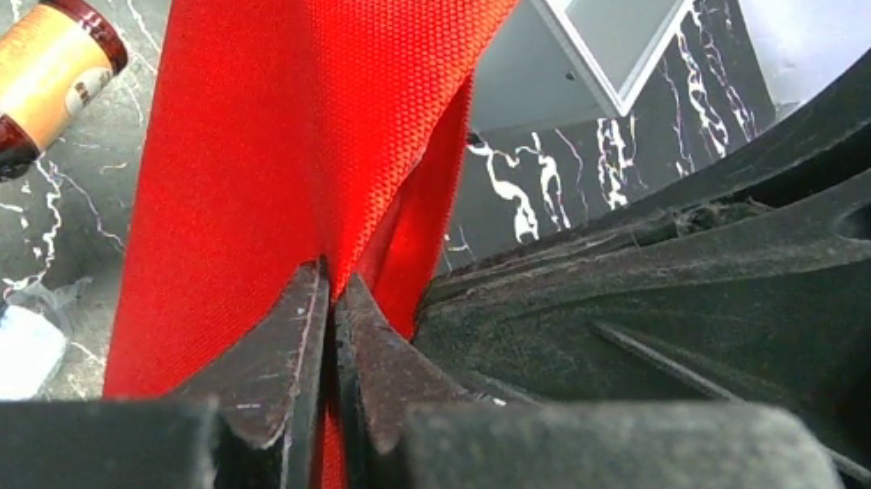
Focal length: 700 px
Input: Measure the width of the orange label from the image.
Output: 4.7 cm
